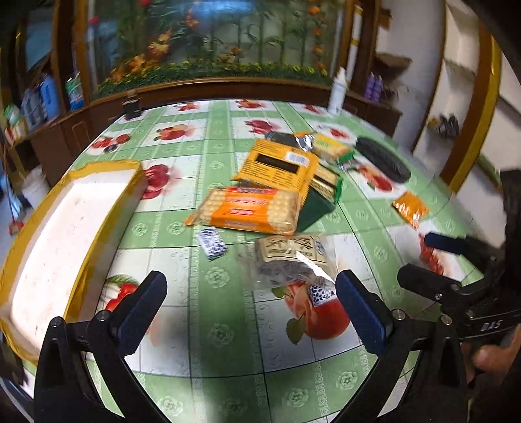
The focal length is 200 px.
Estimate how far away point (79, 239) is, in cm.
19.9
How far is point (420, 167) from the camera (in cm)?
31.2
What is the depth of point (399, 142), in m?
1.306
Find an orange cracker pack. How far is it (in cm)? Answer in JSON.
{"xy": [270, 210], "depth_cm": 20.8}
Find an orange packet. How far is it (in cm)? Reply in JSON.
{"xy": [409, 206], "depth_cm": 27.0}
